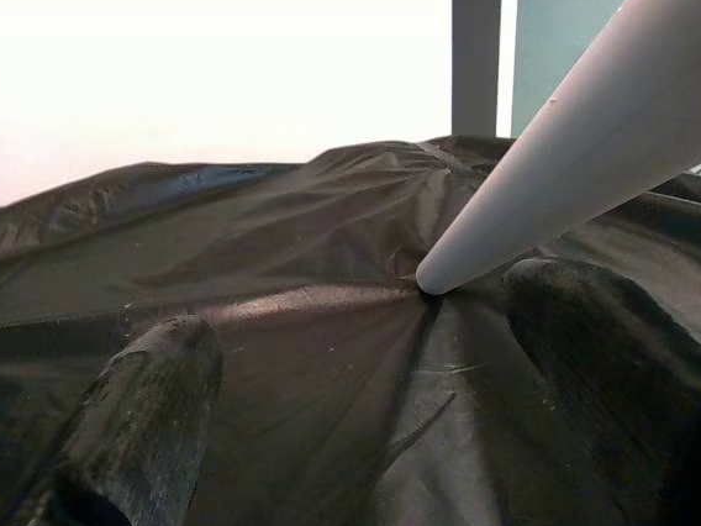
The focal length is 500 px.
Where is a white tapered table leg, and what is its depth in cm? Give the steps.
Location: (563, 142)
Opposite edges: (543, 106), (650, 189)
Size in the image = √((650 - 543)² + (189 - 106)²) = 135 px
True size ≈ 2.9 cm
Depth = focal length × true size / size in the image = 500 × 2.9 / 135 = 10.7 cm
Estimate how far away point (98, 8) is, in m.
0.542
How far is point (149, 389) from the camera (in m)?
0.071
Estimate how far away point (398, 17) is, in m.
0.527
